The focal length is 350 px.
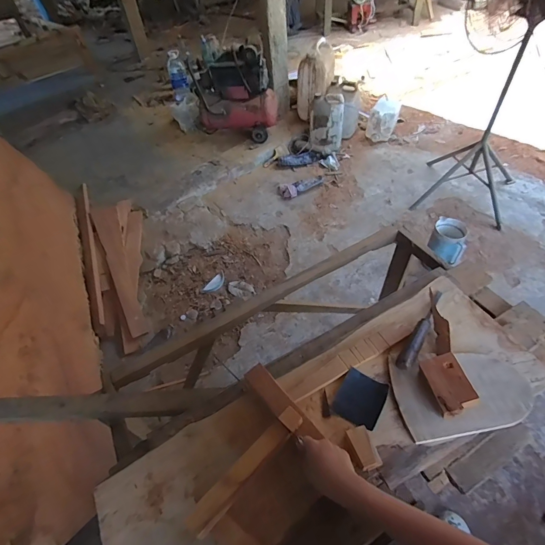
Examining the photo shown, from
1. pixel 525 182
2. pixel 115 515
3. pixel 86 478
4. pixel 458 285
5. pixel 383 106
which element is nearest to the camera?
pixel 115 515

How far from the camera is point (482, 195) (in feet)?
6.84

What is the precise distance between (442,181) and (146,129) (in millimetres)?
2100

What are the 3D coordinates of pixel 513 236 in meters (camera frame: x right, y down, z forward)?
(1.308, -0.197, 1.885)

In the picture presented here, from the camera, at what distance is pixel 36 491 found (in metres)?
0.94

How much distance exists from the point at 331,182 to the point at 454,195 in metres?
0.76

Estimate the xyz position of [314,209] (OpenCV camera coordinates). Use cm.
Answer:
(25.2, -37.8, 210.1)

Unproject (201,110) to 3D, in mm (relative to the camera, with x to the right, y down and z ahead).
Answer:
(-504, -1141, 2457)

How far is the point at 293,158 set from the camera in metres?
2.42

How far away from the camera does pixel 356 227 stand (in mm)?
1983

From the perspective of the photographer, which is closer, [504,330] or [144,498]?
[144,498]

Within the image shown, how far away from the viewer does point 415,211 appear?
6.591 ft

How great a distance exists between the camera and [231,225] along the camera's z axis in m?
2.07

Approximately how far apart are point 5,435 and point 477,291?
1.29m

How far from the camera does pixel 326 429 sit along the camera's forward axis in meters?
0.64

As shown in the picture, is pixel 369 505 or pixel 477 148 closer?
pixel 369 505

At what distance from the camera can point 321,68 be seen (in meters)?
2.29

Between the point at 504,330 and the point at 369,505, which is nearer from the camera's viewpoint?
the point at 369,505

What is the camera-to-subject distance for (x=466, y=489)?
65.0 cm

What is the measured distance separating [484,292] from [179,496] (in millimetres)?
792

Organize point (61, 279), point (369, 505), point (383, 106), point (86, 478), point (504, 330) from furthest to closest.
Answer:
point (383, 106) > point (61, 279) > point (86, 478) > point (504, 330) > point (369, 505)

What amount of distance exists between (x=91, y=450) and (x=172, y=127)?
2.20 metres

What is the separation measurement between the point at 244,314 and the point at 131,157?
1937mm
